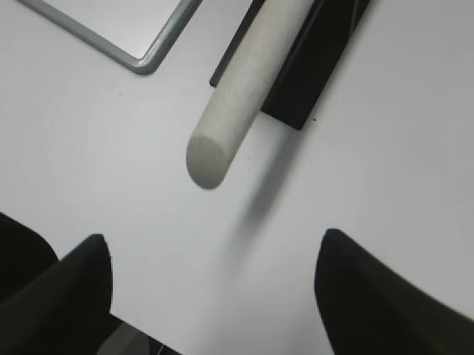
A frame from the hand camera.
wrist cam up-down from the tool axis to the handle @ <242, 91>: Up by 0.041m
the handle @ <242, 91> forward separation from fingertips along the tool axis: 0.053m
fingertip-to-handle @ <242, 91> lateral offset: Right by 0.011m
